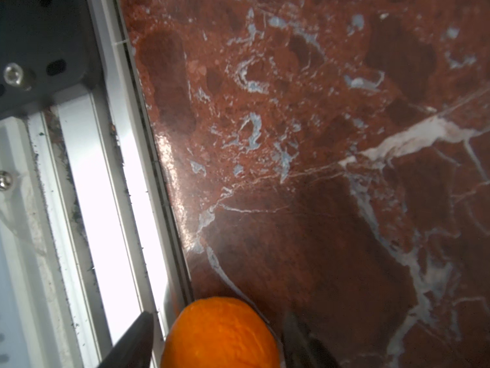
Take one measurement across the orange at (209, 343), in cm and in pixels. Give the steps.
Physical span ~ 4.1 cm
Opposite edges: (165, 343), (275, 343)
Span in pixels = 275 - 165 = 110 px
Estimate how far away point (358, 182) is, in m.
0.099
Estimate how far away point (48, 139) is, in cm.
11.9
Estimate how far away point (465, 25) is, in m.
0.091
